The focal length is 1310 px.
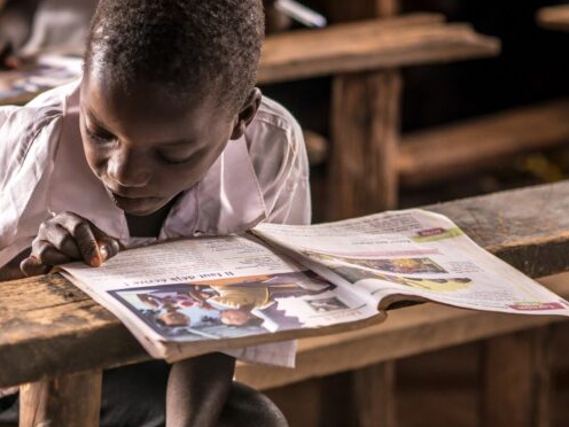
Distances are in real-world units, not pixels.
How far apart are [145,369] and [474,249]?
513mm

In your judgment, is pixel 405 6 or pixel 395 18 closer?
pixel 395 18

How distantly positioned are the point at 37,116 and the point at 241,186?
0.30 m

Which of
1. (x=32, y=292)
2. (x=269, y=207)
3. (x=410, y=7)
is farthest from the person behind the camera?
(x=410, y=7)

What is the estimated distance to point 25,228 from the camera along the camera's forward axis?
1.74 meters

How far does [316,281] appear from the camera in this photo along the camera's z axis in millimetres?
1632

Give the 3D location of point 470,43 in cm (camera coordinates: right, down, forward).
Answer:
(44, -40, 308)

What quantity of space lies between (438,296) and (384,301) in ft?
0.26

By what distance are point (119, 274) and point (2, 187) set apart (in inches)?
11.8

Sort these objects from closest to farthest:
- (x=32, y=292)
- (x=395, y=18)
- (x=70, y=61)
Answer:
(x=32, y=292) → (x=70, y=61) → (x=395, y=18)

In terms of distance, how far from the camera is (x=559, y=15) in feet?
11.6

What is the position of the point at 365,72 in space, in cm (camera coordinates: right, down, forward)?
(19, -33, 310)

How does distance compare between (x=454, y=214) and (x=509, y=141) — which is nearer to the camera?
(x=454, y=214)

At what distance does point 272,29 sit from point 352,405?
3.42 ft

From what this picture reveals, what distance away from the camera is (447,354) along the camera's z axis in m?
3.77

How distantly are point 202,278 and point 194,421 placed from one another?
22cm

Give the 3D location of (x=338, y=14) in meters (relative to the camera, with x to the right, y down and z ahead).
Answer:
(0.16, -0.59, 3.87)

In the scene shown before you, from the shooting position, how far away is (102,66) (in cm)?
154

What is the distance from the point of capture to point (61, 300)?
4.95ft

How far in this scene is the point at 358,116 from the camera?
3150 millimetres

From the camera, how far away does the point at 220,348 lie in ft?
4.54

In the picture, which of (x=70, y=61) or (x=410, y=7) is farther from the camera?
(x=410, y=7)

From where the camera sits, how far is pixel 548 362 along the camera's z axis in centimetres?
293
